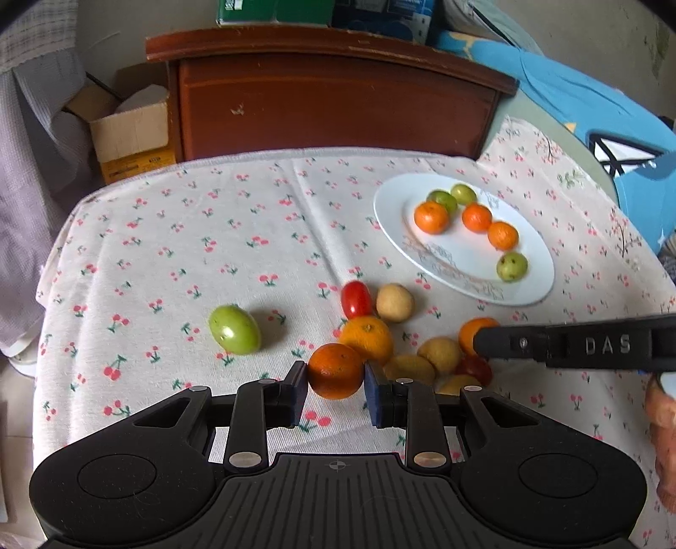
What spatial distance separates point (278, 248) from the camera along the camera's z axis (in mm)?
254

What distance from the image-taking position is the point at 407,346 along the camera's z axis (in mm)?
209

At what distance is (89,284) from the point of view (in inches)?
7.70

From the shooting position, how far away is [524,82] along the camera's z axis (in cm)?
34.0

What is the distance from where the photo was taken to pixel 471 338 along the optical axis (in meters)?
0.195

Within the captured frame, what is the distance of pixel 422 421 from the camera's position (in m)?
0.077

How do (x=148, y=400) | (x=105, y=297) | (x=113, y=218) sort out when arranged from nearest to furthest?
(x=148, y=400) < (x=105, y=297) < (x=113, y=218)

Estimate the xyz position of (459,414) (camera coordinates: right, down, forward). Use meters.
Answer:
(0.038, 0.039, 0.089)

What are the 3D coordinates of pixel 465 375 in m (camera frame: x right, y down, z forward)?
(0.077, 0.051, 0.177)

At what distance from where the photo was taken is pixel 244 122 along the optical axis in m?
0.304

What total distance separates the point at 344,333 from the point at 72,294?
0.714ft

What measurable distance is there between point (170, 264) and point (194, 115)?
175 millimetres

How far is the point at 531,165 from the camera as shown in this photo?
37.4 centimetres

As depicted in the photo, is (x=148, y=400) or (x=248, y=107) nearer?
(x=148, y=400)

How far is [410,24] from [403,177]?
1.211 ft

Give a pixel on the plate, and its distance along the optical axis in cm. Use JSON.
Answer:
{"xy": [530, 291], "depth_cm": 25.1}

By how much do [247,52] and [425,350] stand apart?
1.012 ft
